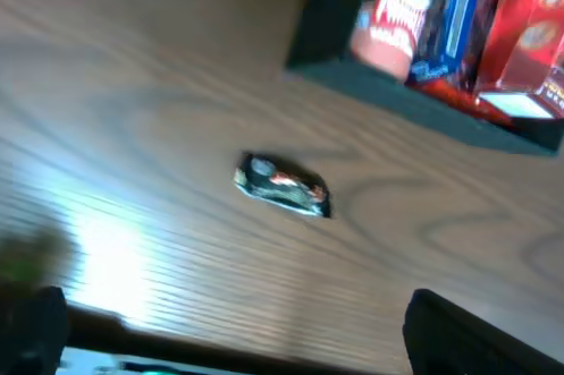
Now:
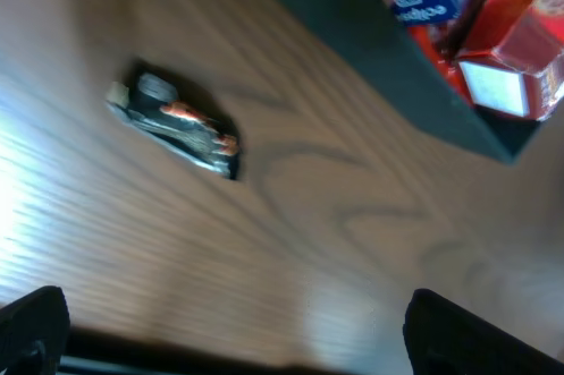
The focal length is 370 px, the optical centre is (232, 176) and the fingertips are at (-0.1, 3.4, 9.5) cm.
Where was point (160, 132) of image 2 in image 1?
[269, 195]
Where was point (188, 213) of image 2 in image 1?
[300, 249]
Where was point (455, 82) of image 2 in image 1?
[484, 106]
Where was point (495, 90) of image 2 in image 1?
[516, 105]
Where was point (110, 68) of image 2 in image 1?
[231, 161]
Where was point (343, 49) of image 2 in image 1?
[385, 107]
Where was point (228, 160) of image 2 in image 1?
[320, 205]
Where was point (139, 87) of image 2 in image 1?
[252, 168]
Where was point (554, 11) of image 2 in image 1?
[535, 45]
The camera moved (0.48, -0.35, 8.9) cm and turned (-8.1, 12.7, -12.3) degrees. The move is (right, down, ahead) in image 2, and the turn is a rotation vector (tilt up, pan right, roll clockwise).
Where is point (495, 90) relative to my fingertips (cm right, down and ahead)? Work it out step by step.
Match in image 1: (516, 105)
Lens distortion: small
Corrected for the turn = (516, 105) rotated by (8.1, -12.7, 12.3) degrees = (421, 111)
Parallax in x = 421 - 495 = -74 px
Pixels from centre = 421 - 232 = 189 px
Depth = (focal length · move right - pixels from centre · move ahead) / parallax = (370 · 0.48 - 189 · 8.9) / (-74) = (177.6 - 1682.1) / (-74) = -1504.5 / (-74) = 20.3 cm
Right of the camera ≈ 14.6 cm
Down from the camera ≈ -4.8 cm
Offset = (right, down, depth) - fingertips = (14.6, -4.8, 20.3) - (-0.1, 3.4, 9.5) = (14.7, -8.2, 10.8) cm
Between the fingers? no
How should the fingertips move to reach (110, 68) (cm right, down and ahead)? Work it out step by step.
Match in image 1: (231, 161)
Lens distortion: small
Corrected for the turn = (231, 161) rotated by (8.1, -12.7, 12.3) degrees = (157, 98)
Parallax in x = 157 - 110 = 47 px
Pixels from centre = 157 - 232 = -75 px
Depth = (focal length · move right - pixels from centre · move ahead) / parallax = (370 · 0.48 - (-75) · 8.9) / 47 = (177.6 - (-667.5)) / 47 = 845.1 / 47 = 18.0 cm
Right of the camera = (x - centre x) · depth / focal length = (110 - 232) · 18.0 / 370 = -5.9 cm
Down from the camera = (y - centre y) · depth / focal length = (68 - 176) · 18.0 / 370 = -5.3 cm
Offset = (right, down, depth) - fingertips = (-5.9, -5.3, 18.0) - (-0.1, 3.4, 9.5) = (-5.8, -8.7, 8.5) cm
Between the fingers? no
